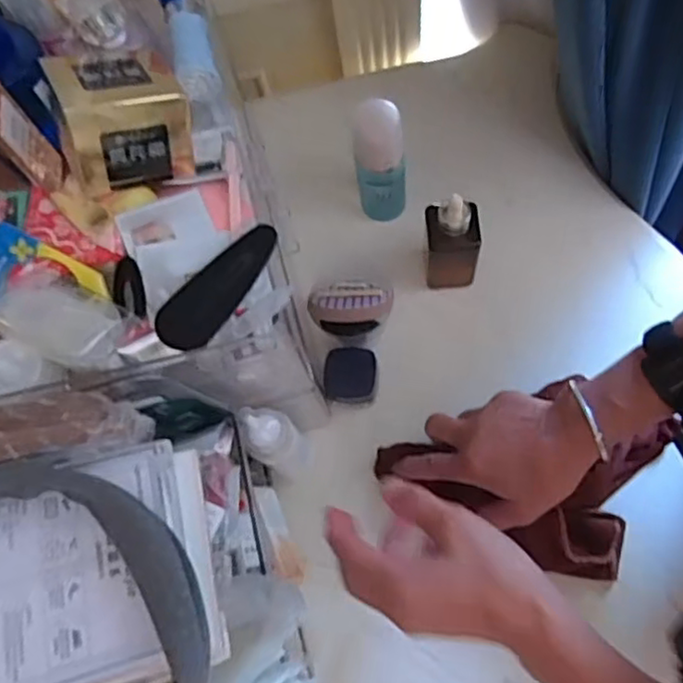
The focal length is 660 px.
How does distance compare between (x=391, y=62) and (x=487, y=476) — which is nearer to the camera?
(x=487, y=476)

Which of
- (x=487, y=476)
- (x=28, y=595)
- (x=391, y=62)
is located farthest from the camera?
(x=391, y=62)

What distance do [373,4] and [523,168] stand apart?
9.14 inches

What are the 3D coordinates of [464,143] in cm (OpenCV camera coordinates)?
(13.3, -21.0, 66.4)

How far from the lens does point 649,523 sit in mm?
530

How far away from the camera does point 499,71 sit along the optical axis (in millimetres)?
686

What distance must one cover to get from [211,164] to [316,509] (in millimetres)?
294

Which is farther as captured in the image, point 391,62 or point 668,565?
point 391,62

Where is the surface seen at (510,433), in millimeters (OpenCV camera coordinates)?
(130, 66, 486)

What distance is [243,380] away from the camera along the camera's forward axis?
450 millimetres

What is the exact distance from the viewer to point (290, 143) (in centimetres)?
64.8

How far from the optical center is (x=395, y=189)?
587mm

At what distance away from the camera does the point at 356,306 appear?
0.515 m

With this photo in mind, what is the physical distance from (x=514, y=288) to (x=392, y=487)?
0.849ft

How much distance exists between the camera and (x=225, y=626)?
14.18 inches

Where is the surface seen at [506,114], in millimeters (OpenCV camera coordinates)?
(182, -249, 677)

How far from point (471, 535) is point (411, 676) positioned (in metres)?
0.195

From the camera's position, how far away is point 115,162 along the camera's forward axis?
388mm

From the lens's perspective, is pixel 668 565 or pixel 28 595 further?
pixel 668 565

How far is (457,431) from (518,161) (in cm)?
30.9

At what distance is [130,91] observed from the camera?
374 millimetres

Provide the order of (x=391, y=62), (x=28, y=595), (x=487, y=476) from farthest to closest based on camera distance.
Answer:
1. (x=391, y=62)
2. (x=487, y=476)
3. (x=28, y=595)

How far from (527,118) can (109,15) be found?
1.442 feet
